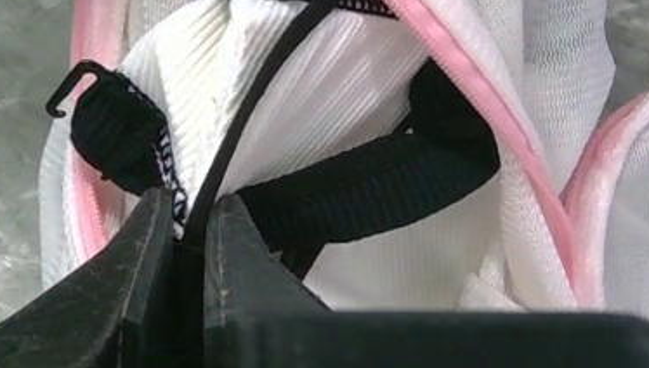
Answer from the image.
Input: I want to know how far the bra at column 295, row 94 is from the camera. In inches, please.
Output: 5.7 in from the camera.
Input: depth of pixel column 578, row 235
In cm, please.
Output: Somewhere near 18.6 cm.
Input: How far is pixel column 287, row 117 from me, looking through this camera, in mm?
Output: It's roughly 145 mm from the lens.
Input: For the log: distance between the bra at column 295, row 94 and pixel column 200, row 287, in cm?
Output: About 5.1 cm.
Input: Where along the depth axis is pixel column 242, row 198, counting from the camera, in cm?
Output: It's roughly 14.4 cm from the lens.
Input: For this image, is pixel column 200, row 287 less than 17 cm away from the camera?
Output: Yes
